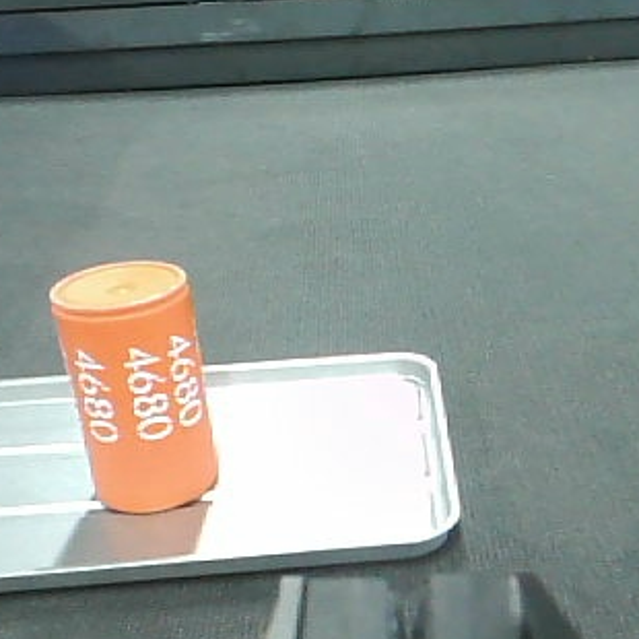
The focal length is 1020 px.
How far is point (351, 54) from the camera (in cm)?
104.1
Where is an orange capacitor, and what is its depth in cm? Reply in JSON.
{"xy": [124, 314], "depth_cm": 33.8}
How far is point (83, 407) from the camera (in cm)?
35.6
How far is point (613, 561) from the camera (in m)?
0.334
